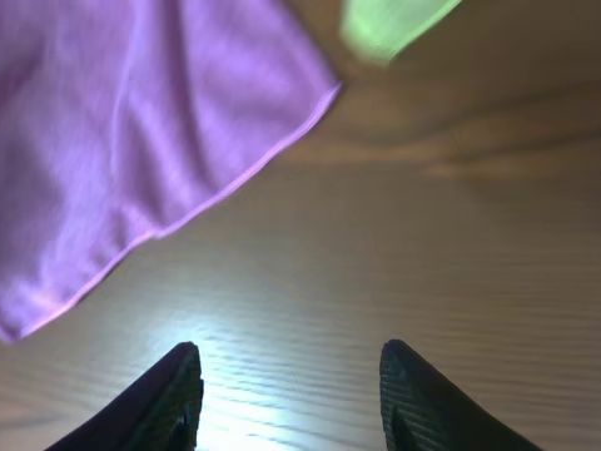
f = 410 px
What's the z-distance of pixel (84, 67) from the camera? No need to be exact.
26 cm.
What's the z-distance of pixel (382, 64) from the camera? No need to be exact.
23 cm.
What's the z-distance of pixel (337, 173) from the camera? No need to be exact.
24 cm.
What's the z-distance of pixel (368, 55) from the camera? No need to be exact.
23 cm.
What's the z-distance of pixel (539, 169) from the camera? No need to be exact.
22 cm.
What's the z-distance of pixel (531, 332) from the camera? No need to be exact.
22 cm.
